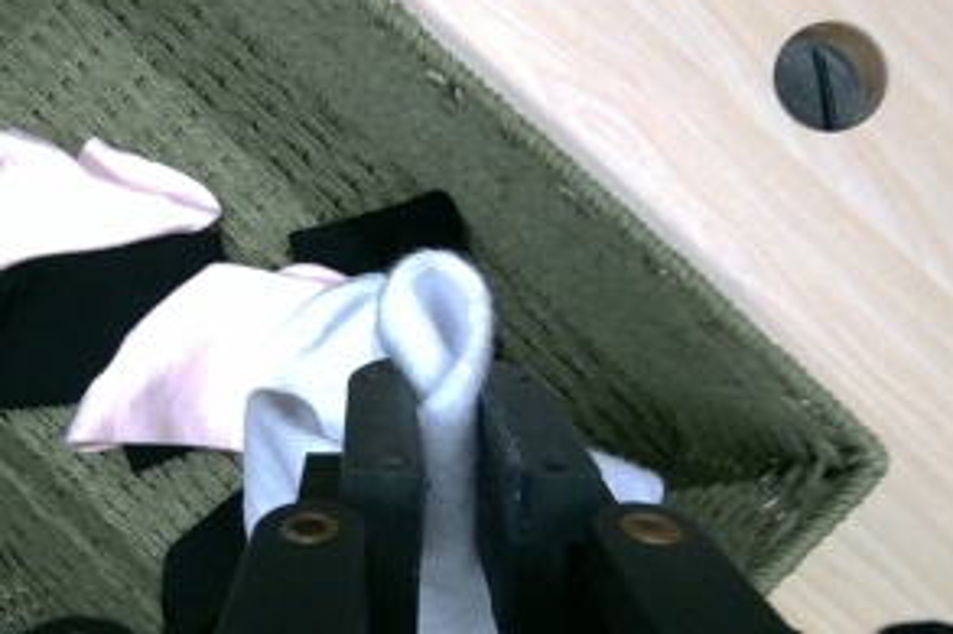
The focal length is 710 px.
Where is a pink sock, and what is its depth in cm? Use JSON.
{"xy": [21, 203], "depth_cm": 30.1}
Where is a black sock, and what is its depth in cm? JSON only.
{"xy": [56, 330], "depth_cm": 30.6}
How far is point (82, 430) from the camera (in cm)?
27.1
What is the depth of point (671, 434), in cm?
30.7
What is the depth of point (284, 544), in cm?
6.8
